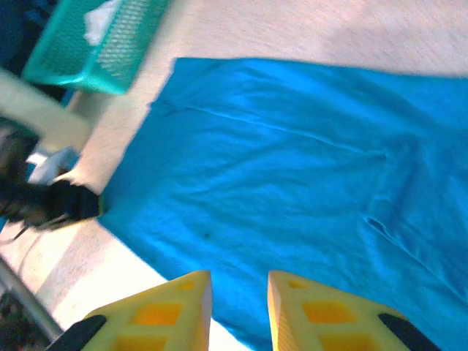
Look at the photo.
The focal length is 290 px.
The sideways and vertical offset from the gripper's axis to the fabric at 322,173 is 9.8 cm to the right and 6.8 cm down.
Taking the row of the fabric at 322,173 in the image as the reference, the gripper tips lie below it.
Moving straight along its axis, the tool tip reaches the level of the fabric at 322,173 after 22.9 cm.
